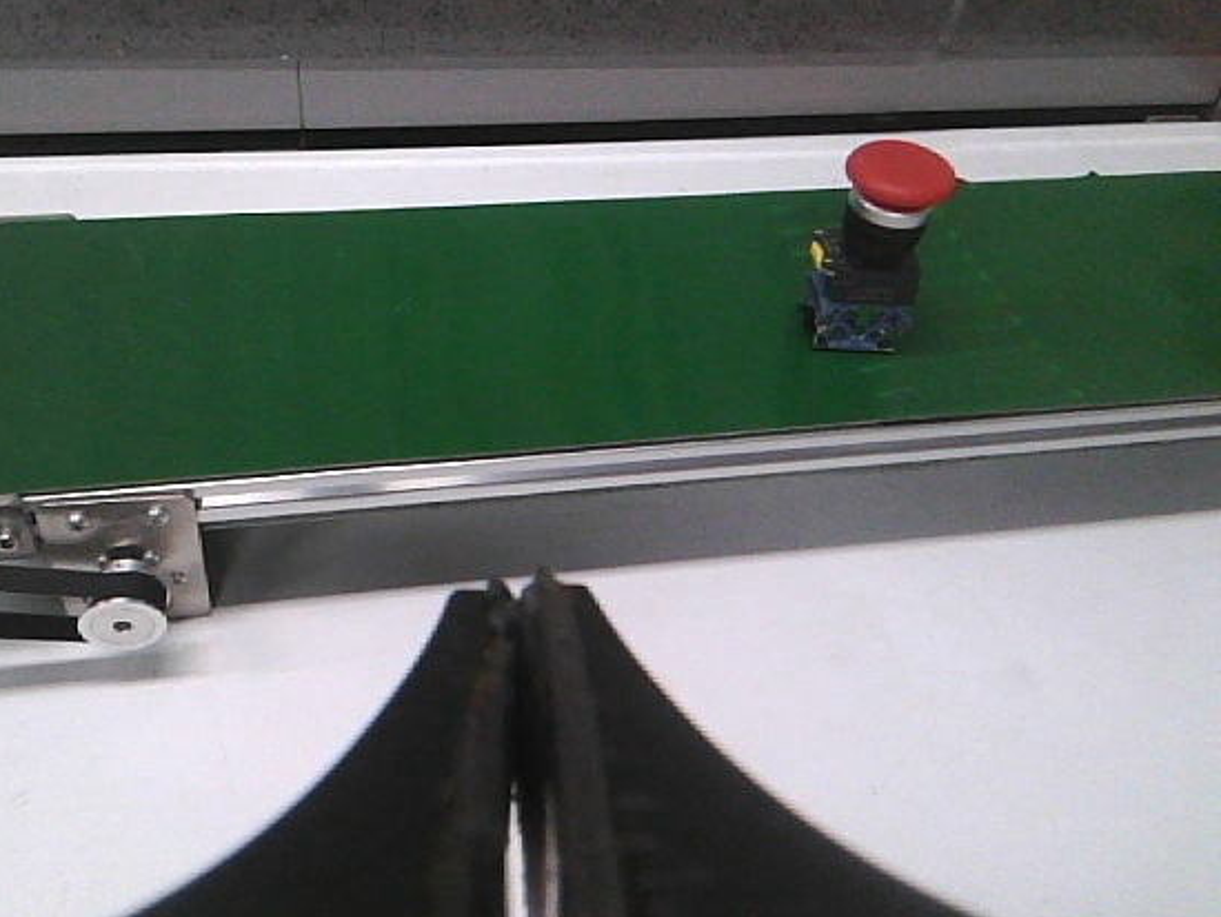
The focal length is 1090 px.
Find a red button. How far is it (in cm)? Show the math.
Position in the image: (902, 178)
Edges: (849, 176), (955, 176)
Apparent size = 955 - 849 = 106 px
Physical size ≈ 3.8 cm
Depth = focal length · physical size / apparent size = 1090 · 3.8 / 106 = 39.1 cm
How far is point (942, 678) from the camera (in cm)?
40.5
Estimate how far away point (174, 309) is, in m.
0.42
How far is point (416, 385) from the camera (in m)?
0.40
